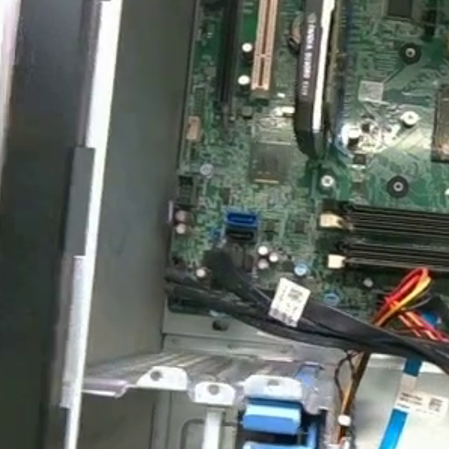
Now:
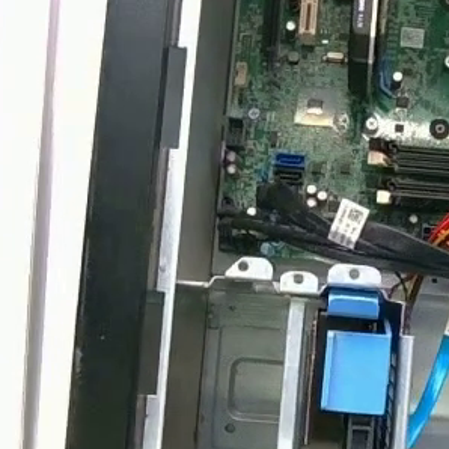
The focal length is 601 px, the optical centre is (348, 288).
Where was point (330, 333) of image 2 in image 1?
[248, 446]
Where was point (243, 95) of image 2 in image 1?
[195, 150]
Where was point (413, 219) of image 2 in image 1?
[368, 283]
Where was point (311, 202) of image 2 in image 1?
[262, 265]
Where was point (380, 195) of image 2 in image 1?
[332, 259]
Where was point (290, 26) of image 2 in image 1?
[243, 80]
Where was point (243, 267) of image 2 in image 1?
[156, 377]
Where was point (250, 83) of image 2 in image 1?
[203, 137]
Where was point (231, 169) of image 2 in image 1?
[180, 229]
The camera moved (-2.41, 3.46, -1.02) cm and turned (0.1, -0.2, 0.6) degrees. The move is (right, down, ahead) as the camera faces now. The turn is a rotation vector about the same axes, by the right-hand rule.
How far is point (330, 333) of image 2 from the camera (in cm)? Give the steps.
In image 1: (248, 446)
Lens distortion: small
Without the rotation = (248, 446) rotated by (-0.1, 0.2, -0.6) degrees = (252, 448)
Parallax in y = 448 - 333 = 115 px
Pixels from centre = 448 - 288 = 160 px
Depth = (focal length * move down - pixels from centre * move ahead) / parallax = (601 * 3.46 - 160 * (-1.02)) / 115 = (2079.46 - (-163.2)) / 115 = 2242.66 / 115 = 19.5 cm
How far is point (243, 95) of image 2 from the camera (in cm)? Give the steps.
In image 1: (195, 150)
Lens distortion: small
Without the rotation = (195, 150) rotated by (-0.1, 0.2, -0.6) degrees = (196, 153)
Parallax in y = 153 - 95 = 58 px
Pixels from centre = 153 - 288 = -135 px
Depth = (focal length * move down - pixels from centre * move ahead) / parallax = (601 * 3.46 - (-135) * (-1.02)) / 58 = (2079.46 - 137.7) / 58 = 1941.76 / 58 = 33.5 cm
